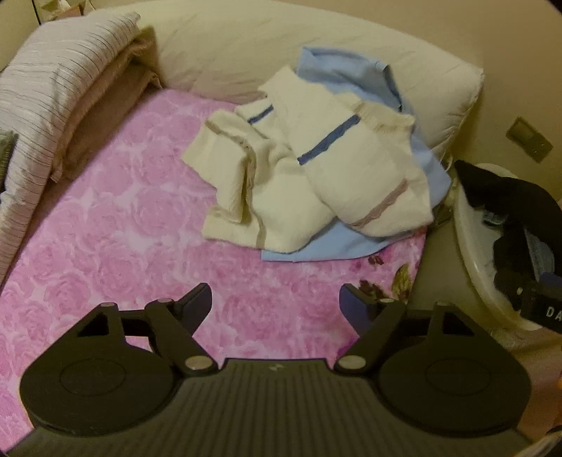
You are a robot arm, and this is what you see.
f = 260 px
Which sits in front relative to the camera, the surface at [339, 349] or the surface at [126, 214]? The surface at [339, 349]
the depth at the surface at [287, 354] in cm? 38.7 cm
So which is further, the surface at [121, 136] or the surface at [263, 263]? The surface at [121, 136]
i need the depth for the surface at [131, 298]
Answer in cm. 42.7 cm
